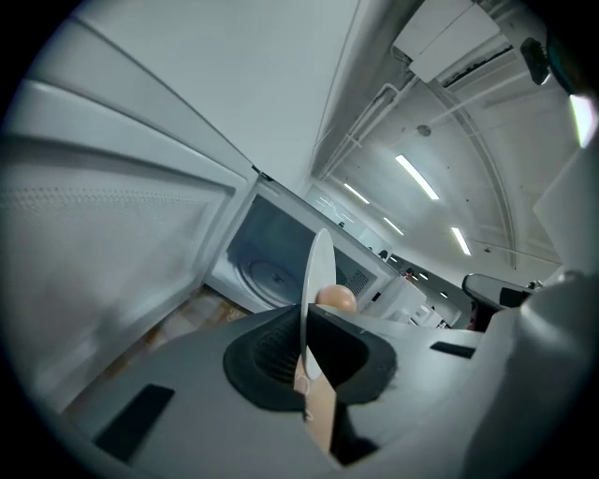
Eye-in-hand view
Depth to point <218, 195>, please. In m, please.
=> The range from the camera to point <218, 195> is 0.149 m.
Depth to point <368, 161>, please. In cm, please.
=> Point <368, 161> has a depth from the camera of 385.4 cm.
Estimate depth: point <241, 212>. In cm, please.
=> The camera is separated from point <241, 212> by 22.1 cm.
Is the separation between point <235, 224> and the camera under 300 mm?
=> Yes.
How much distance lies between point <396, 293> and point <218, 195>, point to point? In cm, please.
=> Going straight from point <396, 293> to point <218, 195> covers 34.4 cm.
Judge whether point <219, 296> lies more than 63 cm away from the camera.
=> No.
